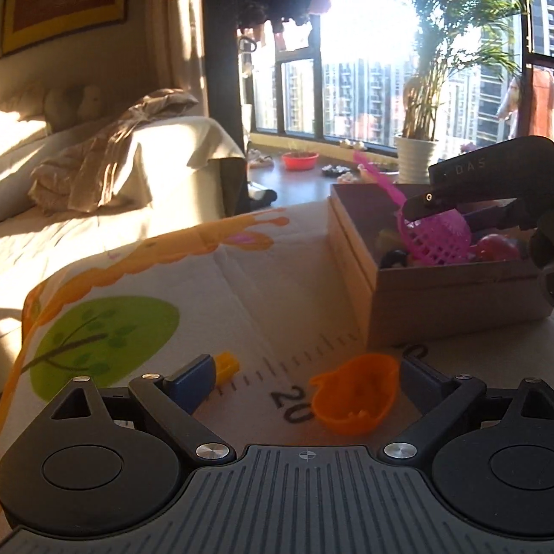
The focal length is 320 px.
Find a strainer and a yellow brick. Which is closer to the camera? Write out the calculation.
Strainer: at (437, 238), depth ~ 24.7 cm
Yellow brick: at (226, 365), depth ~ 20.9 cm
Depths: 20.9 < 24.7
Closer: yellow brick
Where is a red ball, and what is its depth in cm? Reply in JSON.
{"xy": [497, 249], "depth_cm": 26.0}
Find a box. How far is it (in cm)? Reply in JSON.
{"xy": [446, 294], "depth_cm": 21.0}
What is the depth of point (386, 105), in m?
2.512
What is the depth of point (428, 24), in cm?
142.9
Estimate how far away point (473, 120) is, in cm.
180.9
